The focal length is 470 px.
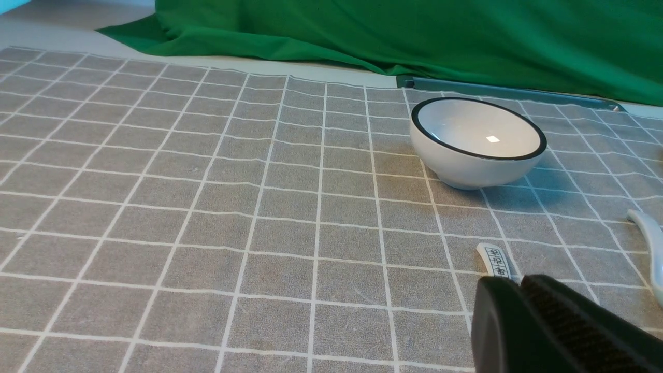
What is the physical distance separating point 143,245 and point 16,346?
95mm

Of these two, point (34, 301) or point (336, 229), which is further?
point (336, 229)

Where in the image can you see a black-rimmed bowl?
(477, 150)

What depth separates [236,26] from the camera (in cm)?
62.0

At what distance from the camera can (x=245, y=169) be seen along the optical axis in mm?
417

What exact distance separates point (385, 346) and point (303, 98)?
0.346 m

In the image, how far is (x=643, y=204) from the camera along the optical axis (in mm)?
436

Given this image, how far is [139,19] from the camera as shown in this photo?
2.181ft

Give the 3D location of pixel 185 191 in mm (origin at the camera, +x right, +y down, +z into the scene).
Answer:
(-120, -1, 382)

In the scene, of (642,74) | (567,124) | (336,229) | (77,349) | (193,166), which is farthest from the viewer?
(642,74)

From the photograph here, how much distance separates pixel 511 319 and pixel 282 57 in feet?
1.919

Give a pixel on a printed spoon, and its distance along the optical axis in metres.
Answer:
(496,259), 0.338 metres

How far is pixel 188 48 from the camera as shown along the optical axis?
0.617m

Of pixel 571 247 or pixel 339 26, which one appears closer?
pixel 571 247

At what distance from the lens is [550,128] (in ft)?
1.797

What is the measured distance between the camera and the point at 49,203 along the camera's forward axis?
354mm

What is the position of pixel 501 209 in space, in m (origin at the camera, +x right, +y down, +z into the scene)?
(0.146, 0.015, 0.406)

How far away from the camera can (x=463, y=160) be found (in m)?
0.372

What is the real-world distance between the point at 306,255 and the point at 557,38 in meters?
0.482
